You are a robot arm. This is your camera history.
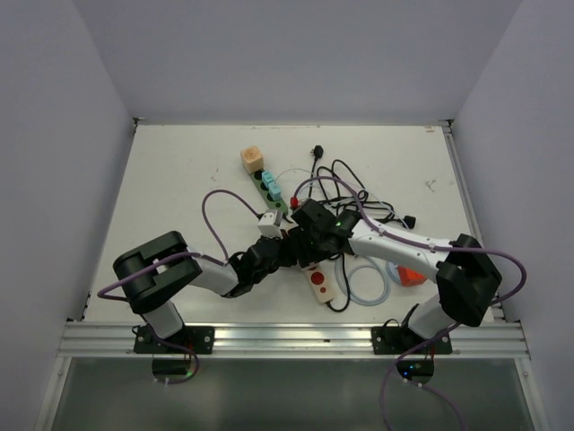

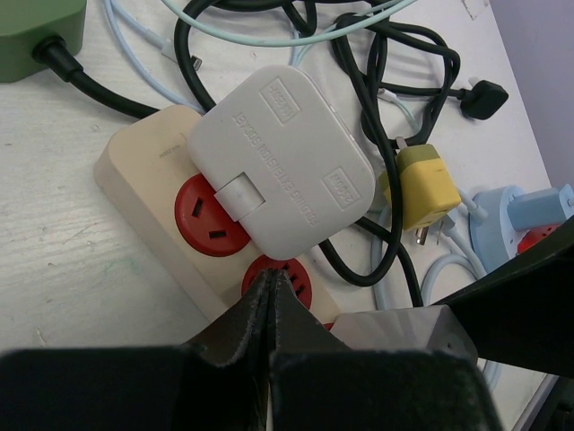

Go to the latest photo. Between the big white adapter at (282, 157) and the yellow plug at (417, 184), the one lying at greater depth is the yellow plug.
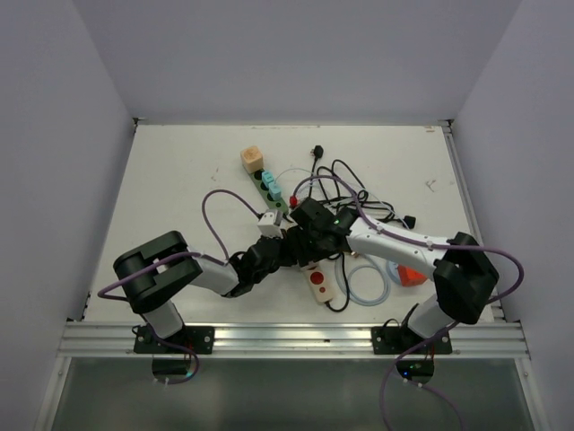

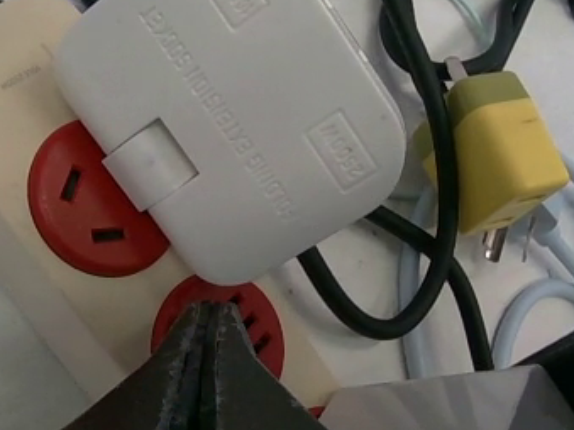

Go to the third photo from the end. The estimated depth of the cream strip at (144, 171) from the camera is 5 inches.
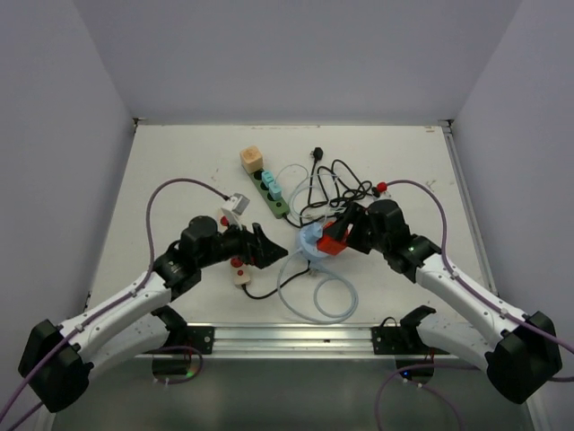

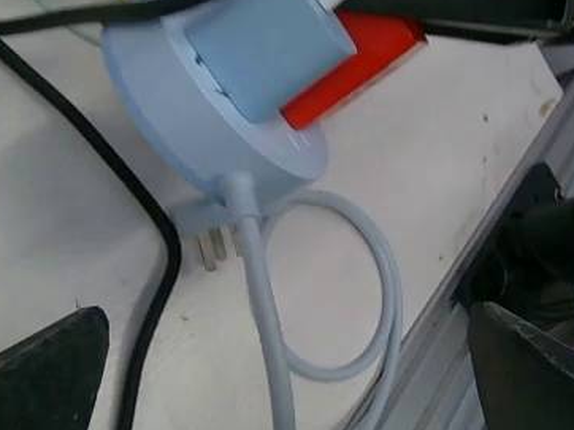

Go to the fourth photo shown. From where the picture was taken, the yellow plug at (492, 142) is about 9 inches away.
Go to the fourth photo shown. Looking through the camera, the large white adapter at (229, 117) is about 5 inches away.
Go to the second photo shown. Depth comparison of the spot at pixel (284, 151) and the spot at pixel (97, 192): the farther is the spot at pixel (97, 192).
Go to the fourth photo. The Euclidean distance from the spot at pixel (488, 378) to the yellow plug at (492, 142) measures 4 inches.
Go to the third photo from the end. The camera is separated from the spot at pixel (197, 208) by 5 inches.
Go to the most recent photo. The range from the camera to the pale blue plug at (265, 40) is 8 inches.
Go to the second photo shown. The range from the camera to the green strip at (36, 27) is 5 inches.
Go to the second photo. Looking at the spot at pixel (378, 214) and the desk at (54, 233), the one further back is the spot at pixel (378, 214).
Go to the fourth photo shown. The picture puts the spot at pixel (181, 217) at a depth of 5 inches.
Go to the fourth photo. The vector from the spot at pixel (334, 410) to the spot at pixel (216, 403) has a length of 3 inches.
